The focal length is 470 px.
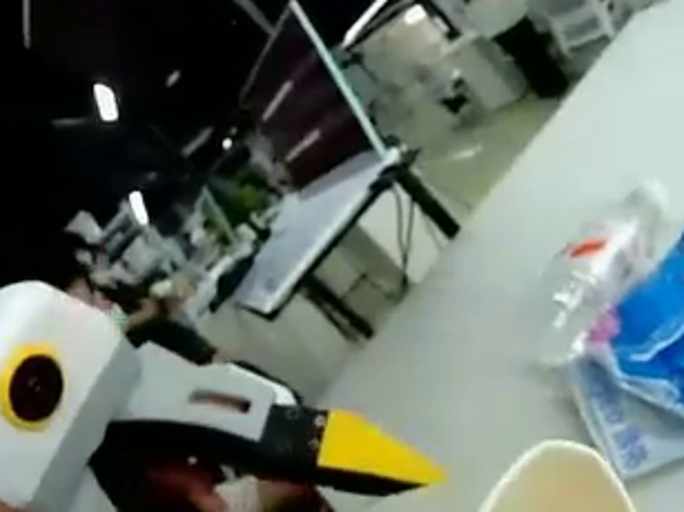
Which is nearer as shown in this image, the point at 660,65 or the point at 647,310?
the point at 647,310

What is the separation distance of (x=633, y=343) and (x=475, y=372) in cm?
17.5

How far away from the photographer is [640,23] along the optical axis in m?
0.813

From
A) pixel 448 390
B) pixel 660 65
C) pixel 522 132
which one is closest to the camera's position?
pixel 448 390

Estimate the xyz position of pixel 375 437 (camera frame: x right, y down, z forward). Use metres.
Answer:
(0.011, 0.059, 0.146)

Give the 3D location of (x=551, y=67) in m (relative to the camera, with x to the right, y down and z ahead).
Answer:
(1.399, -1.322, 2.818)

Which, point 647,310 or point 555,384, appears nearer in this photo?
point 647,310

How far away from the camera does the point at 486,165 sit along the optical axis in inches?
121.90

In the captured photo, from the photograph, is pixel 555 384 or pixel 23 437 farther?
pixel 555 384

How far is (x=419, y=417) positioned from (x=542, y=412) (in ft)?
0.427

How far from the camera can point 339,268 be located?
2.112 meters

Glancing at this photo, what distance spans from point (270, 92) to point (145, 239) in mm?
3853

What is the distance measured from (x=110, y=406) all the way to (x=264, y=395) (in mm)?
58

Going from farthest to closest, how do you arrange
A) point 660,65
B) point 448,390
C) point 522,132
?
point 522,132 > point 660,65 > point 448,390

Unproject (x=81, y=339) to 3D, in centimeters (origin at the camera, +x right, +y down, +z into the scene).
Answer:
(-8.7, 2.6, 13.7)

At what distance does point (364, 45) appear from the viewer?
5.186 meters

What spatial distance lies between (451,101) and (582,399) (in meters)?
4.453

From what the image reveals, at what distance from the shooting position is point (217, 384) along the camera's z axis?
16.6 centimetres

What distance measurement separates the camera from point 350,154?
2.071ft

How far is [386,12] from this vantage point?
504.0cm

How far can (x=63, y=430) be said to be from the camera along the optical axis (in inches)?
4.96

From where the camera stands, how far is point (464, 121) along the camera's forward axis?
4.390 meters

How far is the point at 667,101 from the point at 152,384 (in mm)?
635
